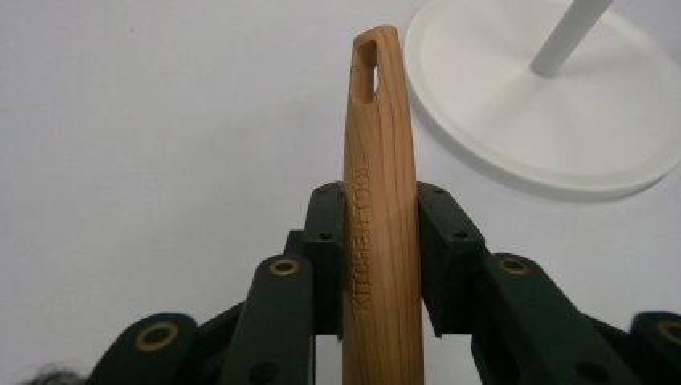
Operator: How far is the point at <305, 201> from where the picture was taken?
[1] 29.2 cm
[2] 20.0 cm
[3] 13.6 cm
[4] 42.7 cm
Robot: 2
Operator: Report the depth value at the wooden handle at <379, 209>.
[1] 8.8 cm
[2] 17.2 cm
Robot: 1
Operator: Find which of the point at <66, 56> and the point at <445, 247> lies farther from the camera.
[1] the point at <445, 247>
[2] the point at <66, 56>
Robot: 2
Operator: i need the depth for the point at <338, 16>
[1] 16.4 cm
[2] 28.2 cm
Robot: 2
